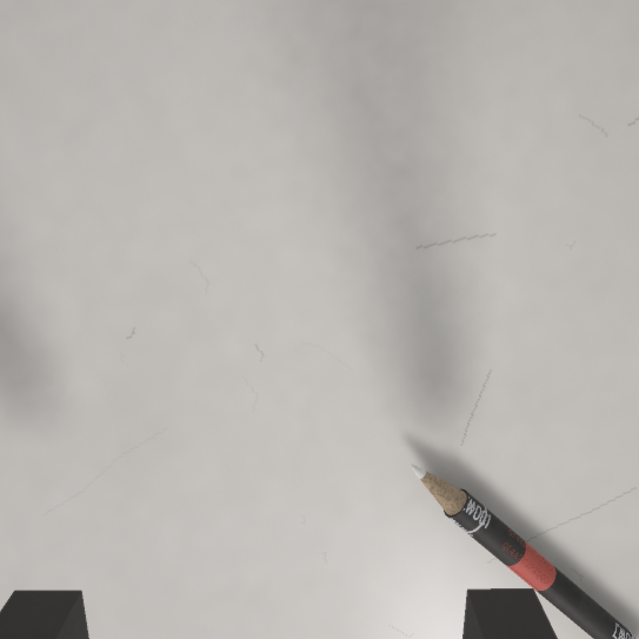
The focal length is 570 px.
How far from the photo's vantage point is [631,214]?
11.7 centimetres

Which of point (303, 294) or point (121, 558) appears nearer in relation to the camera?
point (303, 294)

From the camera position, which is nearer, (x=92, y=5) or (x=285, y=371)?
(x=92, y=5)

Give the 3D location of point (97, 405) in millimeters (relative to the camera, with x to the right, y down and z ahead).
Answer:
(-52, 20, 133)

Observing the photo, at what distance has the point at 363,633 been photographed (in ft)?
0.507

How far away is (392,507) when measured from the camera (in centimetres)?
14.1

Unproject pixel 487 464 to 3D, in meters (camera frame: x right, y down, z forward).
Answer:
(0.041, 0.035, 0.137)

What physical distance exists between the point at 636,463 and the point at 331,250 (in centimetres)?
9.1

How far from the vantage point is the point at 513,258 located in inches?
4.75

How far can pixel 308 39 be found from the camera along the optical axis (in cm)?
10.7

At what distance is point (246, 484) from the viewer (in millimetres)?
140

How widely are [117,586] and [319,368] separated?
83 millimetres

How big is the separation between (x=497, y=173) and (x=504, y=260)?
1.8cm

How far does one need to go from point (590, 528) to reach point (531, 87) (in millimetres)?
107

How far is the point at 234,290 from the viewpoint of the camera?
124 mm

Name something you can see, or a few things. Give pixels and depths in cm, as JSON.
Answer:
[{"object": "pen", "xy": [528, 564], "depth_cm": 13.7}]

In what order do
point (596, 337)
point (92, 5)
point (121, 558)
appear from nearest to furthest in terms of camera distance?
point (92, 5) → point (596, 337) → point (121, 558)

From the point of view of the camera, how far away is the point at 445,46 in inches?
4.24
